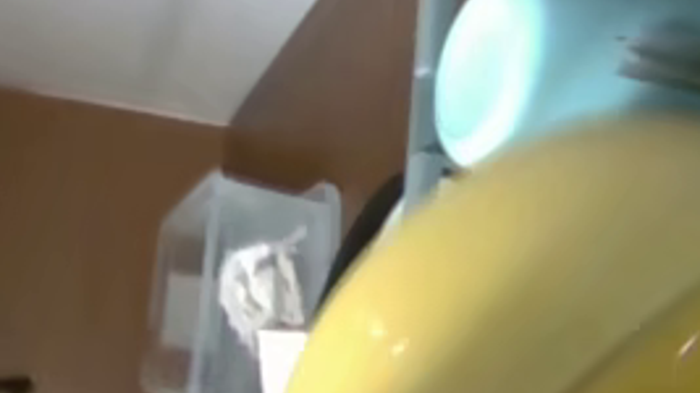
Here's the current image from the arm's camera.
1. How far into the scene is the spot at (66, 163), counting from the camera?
1.136 metres
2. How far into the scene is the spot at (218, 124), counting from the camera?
1.216 metres
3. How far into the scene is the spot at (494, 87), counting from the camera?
0.245 metres
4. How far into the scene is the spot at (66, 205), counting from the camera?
1.121 metres
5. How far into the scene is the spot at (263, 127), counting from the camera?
1.003 metres
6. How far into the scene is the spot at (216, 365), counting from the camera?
0.634 metres
